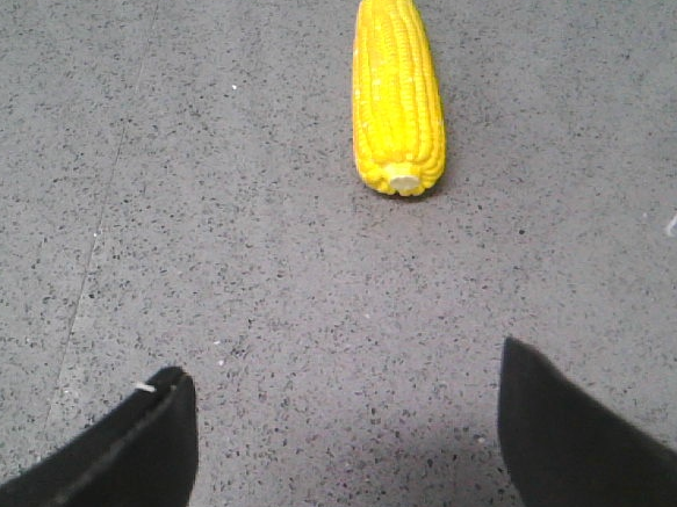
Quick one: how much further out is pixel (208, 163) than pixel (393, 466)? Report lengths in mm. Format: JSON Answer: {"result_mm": 88}
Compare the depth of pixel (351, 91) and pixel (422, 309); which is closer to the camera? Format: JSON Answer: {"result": "pixel (422, 309)"}
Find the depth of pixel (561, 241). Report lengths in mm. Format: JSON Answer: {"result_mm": 322}
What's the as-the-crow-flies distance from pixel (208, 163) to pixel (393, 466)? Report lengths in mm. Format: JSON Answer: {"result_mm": 203}
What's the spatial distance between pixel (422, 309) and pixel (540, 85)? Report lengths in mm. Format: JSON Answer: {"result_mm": 191}
